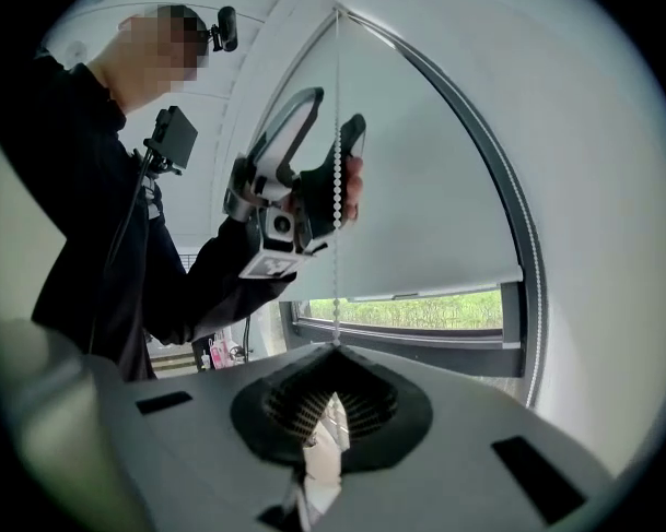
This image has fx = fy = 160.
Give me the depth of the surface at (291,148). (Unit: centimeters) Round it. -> 12 cm
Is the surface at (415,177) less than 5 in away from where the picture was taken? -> no
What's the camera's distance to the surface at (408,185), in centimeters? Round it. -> 32 cm
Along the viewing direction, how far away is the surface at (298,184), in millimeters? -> 168 mm
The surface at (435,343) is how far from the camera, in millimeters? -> 290 mm
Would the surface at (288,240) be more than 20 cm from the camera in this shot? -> no
